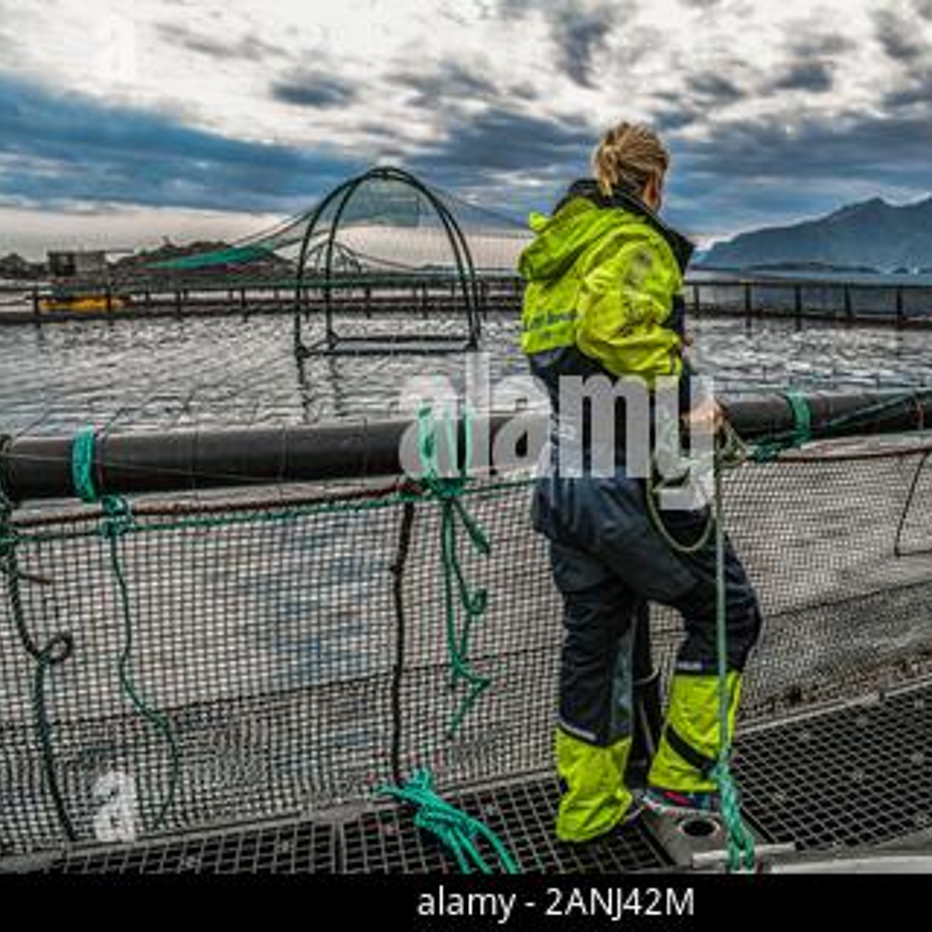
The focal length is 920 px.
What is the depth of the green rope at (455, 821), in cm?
238.1
